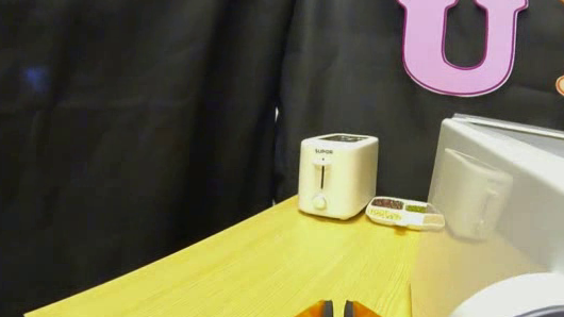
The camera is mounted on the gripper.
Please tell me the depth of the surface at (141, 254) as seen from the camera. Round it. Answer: 55 centimeters.
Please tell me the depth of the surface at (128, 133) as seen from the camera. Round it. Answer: 52 centimeters.
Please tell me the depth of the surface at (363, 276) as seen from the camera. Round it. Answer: 41 centimeters.
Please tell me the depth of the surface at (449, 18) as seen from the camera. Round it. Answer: 64 centimeters.
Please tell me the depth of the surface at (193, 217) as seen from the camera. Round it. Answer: 68 centimeters.
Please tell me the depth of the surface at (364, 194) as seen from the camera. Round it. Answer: 65 centimeters.
